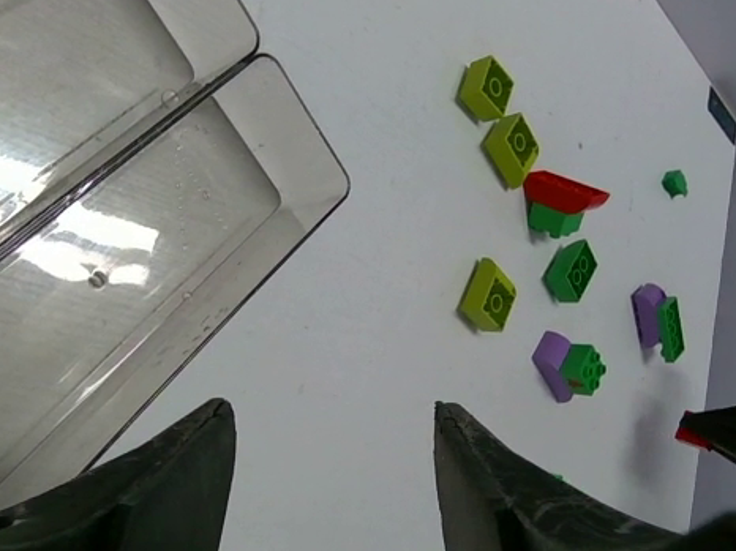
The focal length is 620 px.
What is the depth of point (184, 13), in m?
0.30
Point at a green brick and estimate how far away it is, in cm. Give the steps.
Location: (490, 292)
Edges: (476, 328), (500, 271)
Apparent size = √((500 - 476)² + (328 - 271)²) = 62 px
True size ≈ 4.6 cm
Depth = focal length × true size / apparent size = 620 × 4.6 / 62 = 46.0 cm
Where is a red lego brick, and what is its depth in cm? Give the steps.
Location: (547, 188)
Edges: (524, 184), (602, 204)
Apparent size = √((602 - 524)² + (204 - 184)²) = 81 px
True size ≈ 6.4 cm
Depth = focal length × true size / apparent size = 620 × 6.4 / 81 = 49.0 cm
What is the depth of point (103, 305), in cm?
29.5
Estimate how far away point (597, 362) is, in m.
0.53
